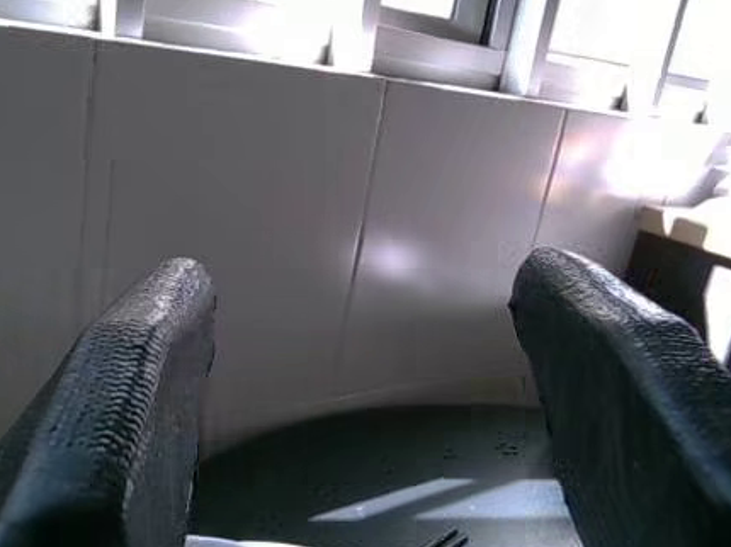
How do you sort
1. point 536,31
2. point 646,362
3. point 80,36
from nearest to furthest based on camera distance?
1. point 646,362
2. point 80,36
3. point 536,31

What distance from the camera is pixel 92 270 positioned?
0.362m

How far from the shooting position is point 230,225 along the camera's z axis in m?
0.405

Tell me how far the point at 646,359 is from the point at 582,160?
570 millimetres

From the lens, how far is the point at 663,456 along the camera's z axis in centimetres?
6.5

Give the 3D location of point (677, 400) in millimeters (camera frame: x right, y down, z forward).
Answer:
(28, 11, 66)

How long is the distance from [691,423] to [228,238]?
364 millimetres

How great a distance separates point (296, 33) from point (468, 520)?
33.9 cm

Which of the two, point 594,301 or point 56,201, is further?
point 56,201

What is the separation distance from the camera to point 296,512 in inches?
15.90

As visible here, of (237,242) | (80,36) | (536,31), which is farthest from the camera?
(536,31)

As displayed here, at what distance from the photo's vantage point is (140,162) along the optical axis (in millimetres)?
355

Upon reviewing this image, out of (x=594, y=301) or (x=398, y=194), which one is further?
(x=398, y=194)

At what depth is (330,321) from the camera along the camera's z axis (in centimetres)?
48.9

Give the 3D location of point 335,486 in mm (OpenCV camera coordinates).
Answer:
(-20, 132, 434)

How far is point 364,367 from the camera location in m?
0.527

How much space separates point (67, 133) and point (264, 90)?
0.114 m

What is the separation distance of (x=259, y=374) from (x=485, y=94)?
25.8 centimetres

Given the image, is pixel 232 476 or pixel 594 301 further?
pixel 232 476

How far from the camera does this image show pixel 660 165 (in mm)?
693

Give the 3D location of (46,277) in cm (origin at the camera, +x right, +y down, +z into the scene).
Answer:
(-16.8, 0.2, 34.8)

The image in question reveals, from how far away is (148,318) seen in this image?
0.074m

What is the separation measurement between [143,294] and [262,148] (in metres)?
0.329
